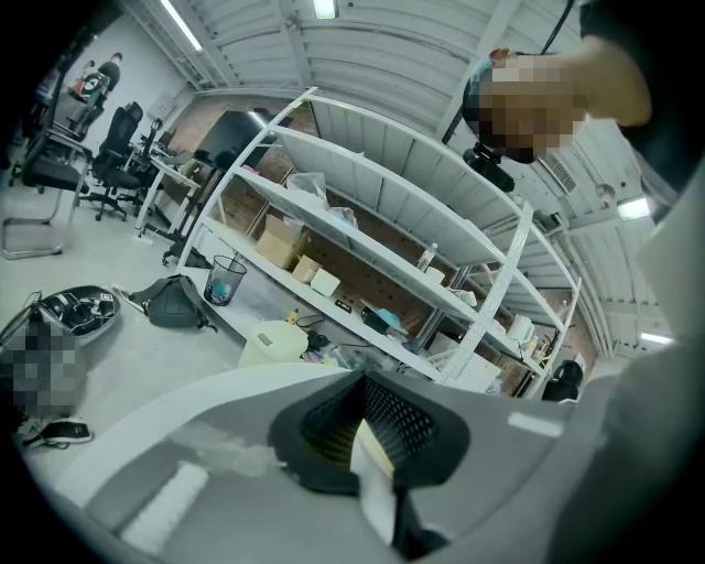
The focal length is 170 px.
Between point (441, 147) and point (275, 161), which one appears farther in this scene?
point (275, 161)

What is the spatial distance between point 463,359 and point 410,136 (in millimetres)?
1459

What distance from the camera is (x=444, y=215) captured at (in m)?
0.83

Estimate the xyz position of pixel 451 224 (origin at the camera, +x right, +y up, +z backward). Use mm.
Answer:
(586, 384, -911)

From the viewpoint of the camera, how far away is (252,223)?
143.4 cm

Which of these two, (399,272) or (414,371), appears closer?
(399,272)

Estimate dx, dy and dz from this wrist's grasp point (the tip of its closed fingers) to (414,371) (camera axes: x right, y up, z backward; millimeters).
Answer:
(502, -696, -1203)

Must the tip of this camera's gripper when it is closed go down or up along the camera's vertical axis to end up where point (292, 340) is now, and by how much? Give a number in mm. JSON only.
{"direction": "down", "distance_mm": 193}

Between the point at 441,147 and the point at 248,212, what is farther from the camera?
the point at 248,212

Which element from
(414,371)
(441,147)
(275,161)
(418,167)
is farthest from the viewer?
(275,161)

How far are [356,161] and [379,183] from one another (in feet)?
0.70

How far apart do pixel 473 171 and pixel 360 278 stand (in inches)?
46.37

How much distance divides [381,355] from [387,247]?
97.7 centimetres

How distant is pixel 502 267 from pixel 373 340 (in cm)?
90.3

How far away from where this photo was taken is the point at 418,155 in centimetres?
99.8

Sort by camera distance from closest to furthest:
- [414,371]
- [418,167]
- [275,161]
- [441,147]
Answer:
1. [441,147]
2. [418,167]
3. [414,371]
4. [275,161]

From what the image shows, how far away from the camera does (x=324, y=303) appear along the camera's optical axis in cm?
85.9

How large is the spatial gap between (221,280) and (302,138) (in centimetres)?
102.9

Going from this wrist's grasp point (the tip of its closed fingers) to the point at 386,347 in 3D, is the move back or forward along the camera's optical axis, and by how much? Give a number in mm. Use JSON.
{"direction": "forward", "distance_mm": 737}

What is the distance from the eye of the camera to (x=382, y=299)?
1.47 m

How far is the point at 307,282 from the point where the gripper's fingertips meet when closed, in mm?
906

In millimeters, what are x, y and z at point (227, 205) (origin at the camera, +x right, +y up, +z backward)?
(-1435, 902, -1473)

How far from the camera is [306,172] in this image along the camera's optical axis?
1351 millimetres

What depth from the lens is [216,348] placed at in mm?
770

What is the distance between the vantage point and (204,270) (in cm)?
107.2

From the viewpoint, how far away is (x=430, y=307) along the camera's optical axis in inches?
57.33

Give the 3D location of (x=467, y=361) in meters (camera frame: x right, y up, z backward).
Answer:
(0.691, -0.471, -0.867)
